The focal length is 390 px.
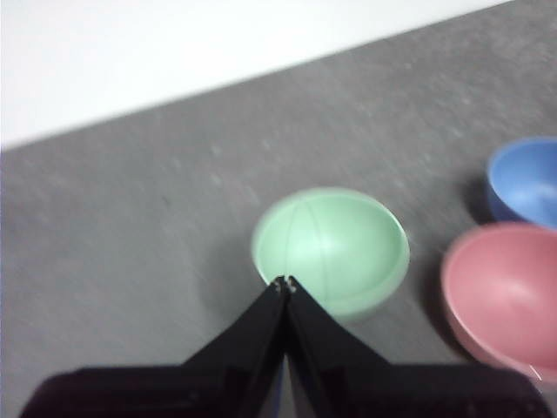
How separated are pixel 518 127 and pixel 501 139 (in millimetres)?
41

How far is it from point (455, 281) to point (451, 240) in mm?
93

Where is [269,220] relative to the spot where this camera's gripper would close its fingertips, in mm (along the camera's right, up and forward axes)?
(-17, 15, 292)

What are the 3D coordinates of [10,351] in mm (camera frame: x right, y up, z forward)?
(-301, -156, 434)

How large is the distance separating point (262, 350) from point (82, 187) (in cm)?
61.4

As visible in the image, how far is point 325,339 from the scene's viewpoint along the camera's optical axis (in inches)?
3.50

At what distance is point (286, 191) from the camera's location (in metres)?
0.558

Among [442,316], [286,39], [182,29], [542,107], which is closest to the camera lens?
[442,316]

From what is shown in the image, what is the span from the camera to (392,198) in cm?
52.6

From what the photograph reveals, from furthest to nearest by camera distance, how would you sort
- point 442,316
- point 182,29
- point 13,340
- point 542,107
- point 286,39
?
point 286,39, point 182,29, point 542,107, point 13,340, point 442,316

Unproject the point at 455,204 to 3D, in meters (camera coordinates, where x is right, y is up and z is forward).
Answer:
(0.218, 0.007, 0.507)

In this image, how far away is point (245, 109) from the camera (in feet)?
2.353

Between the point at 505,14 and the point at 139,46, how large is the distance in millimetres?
756

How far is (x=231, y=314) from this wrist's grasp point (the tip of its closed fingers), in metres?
0.322

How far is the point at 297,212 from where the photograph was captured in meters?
0.446

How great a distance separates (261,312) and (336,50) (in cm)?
82.3

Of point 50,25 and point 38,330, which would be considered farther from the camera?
point 50,25

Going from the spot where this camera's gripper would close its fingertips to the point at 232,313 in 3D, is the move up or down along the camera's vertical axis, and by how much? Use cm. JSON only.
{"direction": "down", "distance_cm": 8.8}

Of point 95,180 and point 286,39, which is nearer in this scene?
point 95,180

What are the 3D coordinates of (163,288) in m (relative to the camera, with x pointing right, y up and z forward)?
(-0.145, -0.094, 0.470)

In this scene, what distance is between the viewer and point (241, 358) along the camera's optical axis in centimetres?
8.1

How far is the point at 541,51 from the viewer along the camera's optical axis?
730mm

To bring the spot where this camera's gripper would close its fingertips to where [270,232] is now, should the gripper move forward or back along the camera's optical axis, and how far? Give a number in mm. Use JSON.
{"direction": "forward", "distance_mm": 293}

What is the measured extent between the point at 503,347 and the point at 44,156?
0.729 metres

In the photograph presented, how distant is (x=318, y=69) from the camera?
0.788 m

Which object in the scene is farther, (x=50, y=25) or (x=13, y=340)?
(x=50, y=25)

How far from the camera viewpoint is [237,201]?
1.817 feet
